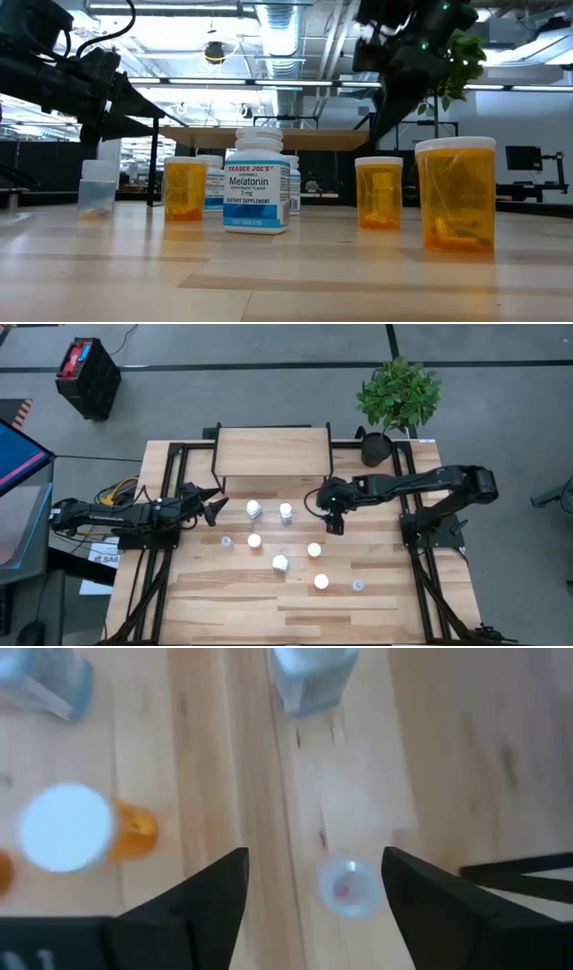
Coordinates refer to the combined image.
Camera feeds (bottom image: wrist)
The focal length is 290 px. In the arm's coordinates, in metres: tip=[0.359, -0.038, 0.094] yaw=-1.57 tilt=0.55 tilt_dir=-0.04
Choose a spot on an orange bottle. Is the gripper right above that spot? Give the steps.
Orange bottle: at (77, 827)
Where the gripper would land: (301, 863)
Gap right in the image: about -0.115 m
Gap up in the image: about 0.016 m
Image right, in the arm's axes = (cos(yaw), sin(yaw)) = (cos(-1.57), sin(-1.57)) = (0.001, -1.000)
Image up, in the arm's axes = (-sin(yaw), cos(yaw)) = (1.000, 0.001)
Move = gap right * image right + gap up * image up = -0.115 * (0.001, -1.000) + 0.016 * (1.000, 0.001) = (0.016, 0.115) m
Goal = tip + move = (0.359, -0.038) + (0.016, 0.115) = (0.375, 0.077) m
Distance to move = sqrt(0.016^2 + 0.115^2) = 0.116 m
Lined up (within 0.02 m)? 0.116 >= 0.02, so no
